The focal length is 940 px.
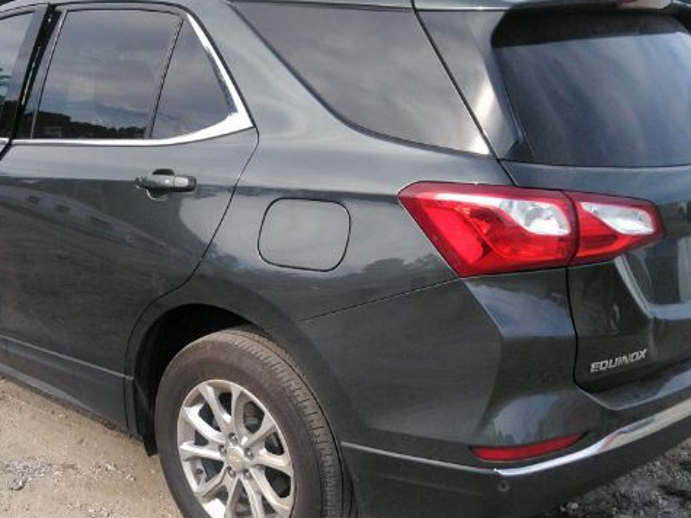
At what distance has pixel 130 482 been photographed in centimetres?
374

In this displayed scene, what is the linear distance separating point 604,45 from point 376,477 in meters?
1.46

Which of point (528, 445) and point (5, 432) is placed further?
point (5, 432)

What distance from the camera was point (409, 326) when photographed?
253cm

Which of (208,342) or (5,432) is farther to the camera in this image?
(5,432)

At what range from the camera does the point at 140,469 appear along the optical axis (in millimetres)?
3852

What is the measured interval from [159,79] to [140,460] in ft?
5.38

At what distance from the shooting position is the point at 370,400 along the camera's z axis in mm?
2623

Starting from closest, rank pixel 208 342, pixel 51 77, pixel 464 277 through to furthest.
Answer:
pixel 464 277
pixel 208 342
pixel 51 77

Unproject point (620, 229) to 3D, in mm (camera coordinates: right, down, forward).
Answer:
(714, -75, 2566)

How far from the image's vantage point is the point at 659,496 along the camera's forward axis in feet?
12.3

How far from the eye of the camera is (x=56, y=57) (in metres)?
3.68

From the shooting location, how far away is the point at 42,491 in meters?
3.64

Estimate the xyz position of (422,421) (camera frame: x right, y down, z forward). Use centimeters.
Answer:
(21, 44, 256)

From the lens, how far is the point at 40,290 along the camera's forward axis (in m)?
3.53

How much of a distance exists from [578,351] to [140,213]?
147cm

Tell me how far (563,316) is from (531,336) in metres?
0.11

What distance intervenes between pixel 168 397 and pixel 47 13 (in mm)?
1709

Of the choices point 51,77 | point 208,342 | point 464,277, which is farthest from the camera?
point 51,77

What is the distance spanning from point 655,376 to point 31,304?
2269 mm

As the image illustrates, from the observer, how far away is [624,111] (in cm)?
283

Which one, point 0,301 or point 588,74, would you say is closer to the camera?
point 588,74

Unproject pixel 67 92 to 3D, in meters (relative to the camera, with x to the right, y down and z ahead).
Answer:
(-1.07, -0.64, 3.59)
